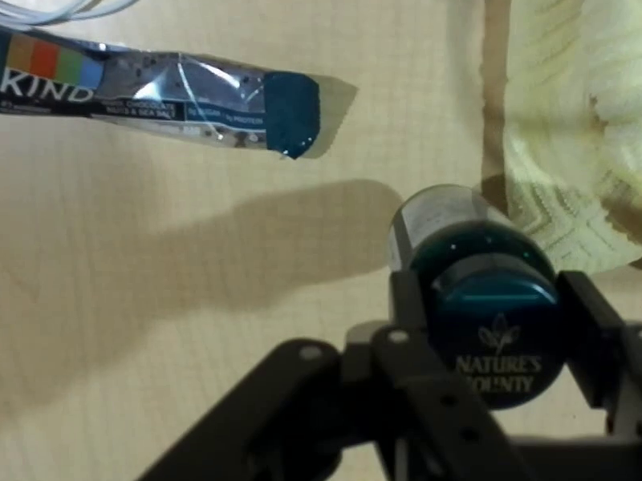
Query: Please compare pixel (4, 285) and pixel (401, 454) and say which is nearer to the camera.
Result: pixel (401, 454)
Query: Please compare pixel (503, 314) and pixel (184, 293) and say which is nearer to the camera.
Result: pixel (503, 314)
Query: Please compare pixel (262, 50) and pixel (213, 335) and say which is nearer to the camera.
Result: pixel (262, 50)
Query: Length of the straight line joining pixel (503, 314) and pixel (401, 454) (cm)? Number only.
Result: 5.4
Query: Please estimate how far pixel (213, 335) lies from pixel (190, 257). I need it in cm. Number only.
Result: 4.7
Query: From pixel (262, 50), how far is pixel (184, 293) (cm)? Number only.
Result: 13.5
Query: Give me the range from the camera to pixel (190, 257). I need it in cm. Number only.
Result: 32.3
